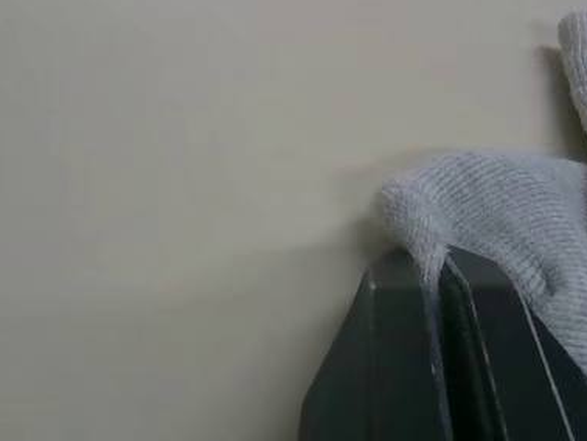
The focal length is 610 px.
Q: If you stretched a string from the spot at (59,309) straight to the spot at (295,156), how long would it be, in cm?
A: 4.4 cm
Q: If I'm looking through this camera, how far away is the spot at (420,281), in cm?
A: 7.6 cm
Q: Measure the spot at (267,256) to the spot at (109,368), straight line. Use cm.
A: 2.7 cm
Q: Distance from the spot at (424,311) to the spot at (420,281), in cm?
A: 0.7 cm
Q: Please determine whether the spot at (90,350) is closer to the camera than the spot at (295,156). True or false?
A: True
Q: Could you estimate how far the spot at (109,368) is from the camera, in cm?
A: 8.2 cm
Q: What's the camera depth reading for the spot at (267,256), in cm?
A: 9.5 cm
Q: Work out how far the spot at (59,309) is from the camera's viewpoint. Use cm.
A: 8.4 cm
